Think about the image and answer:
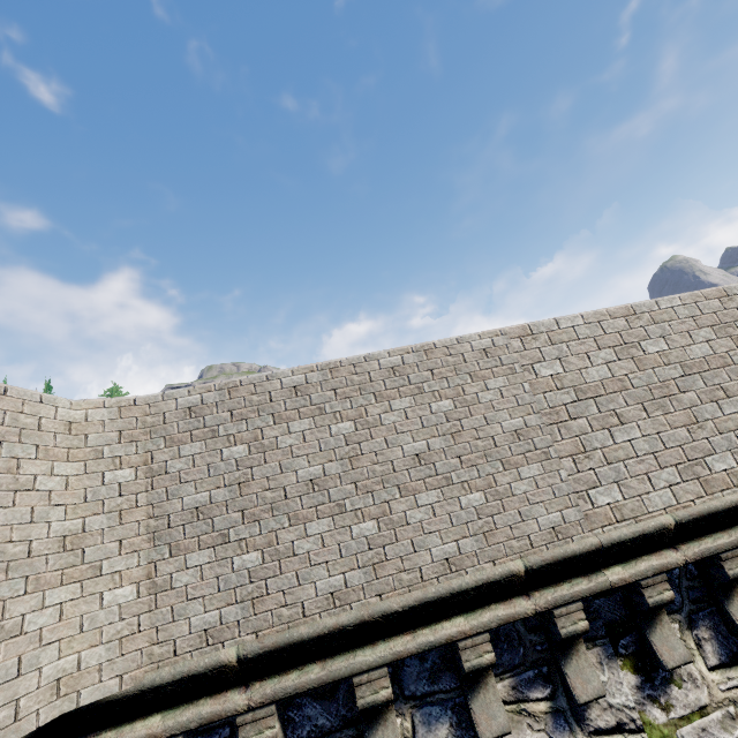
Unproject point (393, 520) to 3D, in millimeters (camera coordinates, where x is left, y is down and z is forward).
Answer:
(-247, 1508, 3670)

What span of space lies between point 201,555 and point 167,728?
4.18 feet

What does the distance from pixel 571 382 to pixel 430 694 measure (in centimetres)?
361

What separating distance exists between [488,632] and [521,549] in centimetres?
98

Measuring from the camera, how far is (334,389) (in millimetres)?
4133

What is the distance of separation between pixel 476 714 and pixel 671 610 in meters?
2.45

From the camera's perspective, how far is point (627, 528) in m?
3.79

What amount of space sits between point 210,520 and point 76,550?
1.07 m

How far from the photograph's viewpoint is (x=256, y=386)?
13.3ft

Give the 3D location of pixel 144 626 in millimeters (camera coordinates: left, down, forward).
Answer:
(1928, 2215, 3172)

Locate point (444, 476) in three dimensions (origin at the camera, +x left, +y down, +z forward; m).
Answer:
(-0.79, 1.13, 3.87)

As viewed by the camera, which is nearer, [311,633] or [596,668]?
[311,633]

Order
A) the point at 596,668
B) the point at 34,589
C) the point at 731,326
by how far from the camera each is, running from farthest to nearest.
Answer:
the point at 731,326, the point at 596,668, the point at 34,589

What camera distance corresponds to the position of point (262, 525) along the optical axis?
11.7 feet

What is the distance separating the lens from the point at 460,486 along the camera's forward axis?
3850 mm

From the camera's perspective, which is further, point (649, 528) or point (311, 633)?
point (649, 528)

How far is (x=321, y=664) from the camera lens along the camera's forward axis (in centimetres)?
329

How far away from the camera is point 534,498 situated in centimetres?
386

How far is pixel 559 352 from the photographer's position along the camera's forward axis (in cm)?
455

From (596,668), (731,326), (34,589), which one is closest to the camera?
(34,589)

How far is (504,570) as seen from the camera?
3.55m

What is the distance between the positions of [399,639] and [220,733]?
1.81 meters
